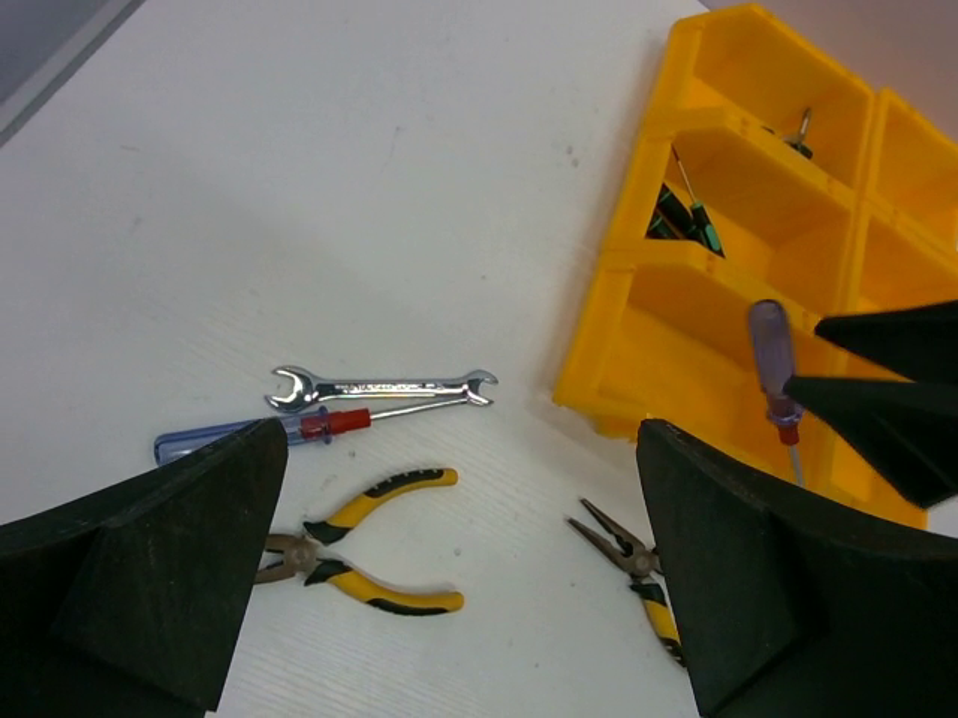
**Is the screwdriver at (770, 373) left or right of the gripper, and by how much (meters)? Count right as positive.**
+0.156

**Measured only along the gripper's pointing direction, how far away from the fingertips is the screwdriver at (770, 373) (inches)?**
4.3

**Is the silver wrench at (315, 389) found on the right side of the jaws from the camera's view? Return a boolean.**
False

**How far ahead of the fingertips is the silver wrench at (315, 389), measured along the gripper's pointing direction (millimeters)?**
138

